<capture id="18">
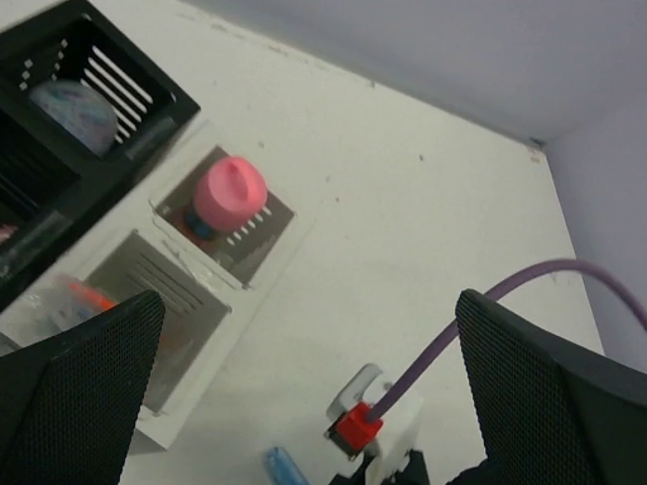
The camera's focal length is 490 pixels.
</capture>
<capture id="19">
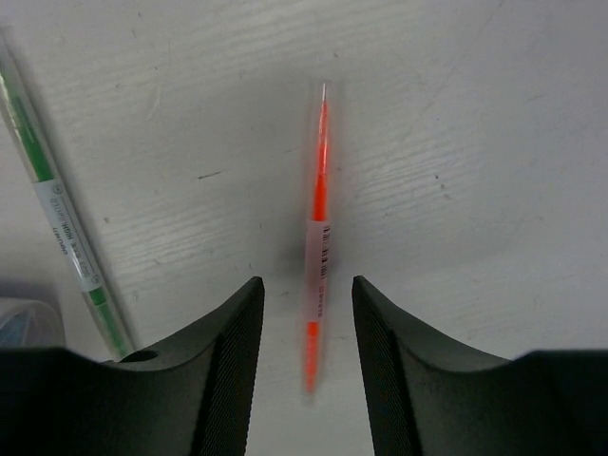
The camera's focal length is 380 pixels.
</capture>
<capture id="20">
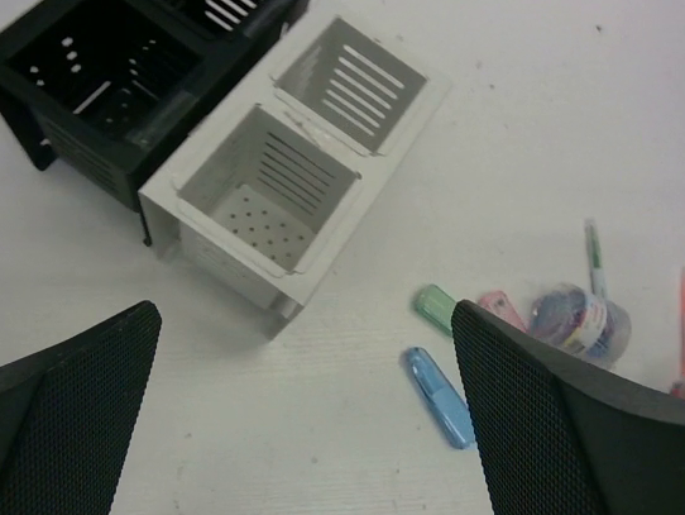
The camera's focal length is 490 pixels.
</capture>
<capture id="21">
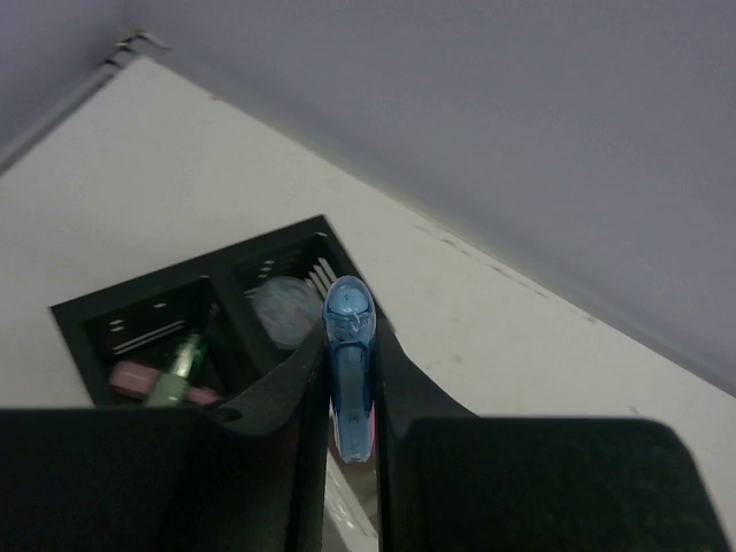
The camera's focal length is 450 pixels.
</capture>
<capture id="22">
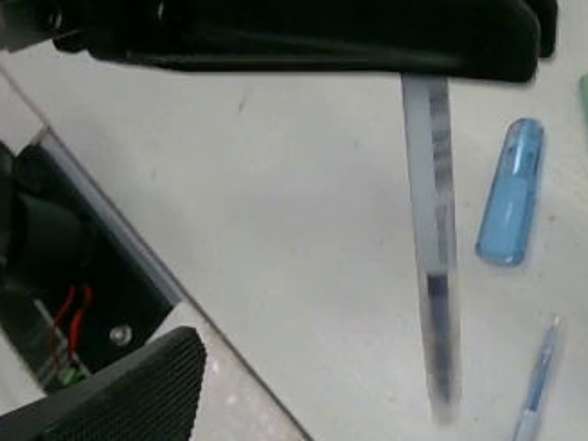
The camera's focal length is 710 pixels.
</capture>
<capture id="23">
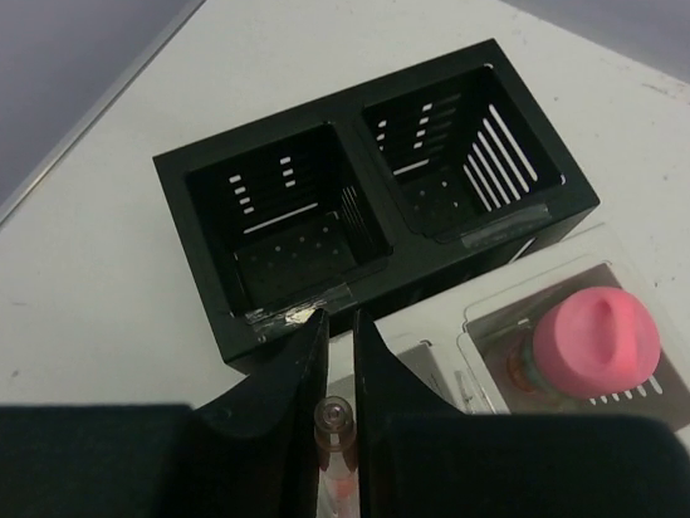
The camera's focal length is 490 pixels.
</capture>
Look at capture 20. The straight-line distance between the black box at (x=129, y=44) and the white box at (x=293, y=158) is 13.6 cm.
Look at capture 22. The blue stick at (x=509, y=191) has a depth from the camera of 37.8 cm.
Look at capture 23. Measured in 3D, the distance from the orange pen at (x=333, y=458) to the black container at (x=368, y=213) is 14.4 cm.
